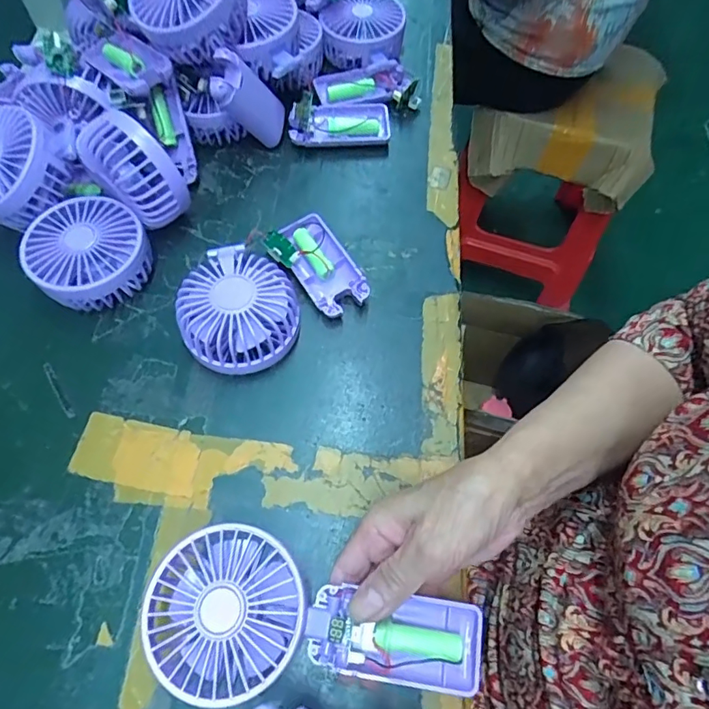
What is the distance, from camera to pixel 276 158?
0.473 m

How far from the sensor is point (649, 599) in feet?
0.788

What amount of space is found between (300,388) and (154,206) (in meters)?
0.184

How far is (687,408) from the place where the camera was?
281 millimetres

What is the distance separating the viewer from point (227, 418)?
1.177 feet

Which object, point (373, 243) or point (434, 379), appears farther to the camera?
point (373, 243)

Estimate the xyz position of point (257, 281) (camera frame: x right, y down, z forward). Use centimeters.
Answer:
(-7.0, -5.3, 35.7)

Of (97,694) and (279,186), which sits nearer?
(97,694)

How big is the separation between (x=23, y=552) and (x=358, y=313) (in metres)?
0.280

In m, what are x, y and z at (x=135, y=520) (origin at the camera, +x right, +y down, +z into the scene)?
(-0.144, 0.109, 0.326)

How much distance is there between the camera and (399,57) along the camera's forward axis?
20.67 inches

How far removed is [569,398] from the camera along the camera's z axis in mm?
313

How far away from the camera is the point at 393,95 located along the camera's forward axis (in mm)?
491

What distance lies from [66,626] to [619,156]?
1.029m

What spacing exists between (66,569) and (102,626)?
0.043 m

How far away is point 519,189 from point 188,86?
4.060ft

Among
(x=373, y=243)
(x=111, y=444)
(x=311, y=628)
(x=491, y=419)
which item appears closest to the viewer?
(x=311, y=628)

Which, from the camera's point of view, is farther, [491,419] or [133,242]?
[491,419]

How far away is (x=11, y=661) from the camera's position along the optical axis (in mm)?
290

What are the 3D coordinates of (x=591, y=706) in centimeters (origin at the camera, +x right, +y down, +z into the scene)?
(13.6, 20.2, 28.4)

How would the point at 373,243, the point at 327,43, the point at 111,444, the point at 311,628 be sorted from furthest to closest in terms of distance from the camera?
the point at 327,43 → the point at 373,243 → the point at 111,444 → the point at 311,628

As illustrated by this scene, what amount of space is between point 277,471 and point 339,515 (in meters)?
0.052

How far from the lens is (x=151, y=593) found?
0.271 m
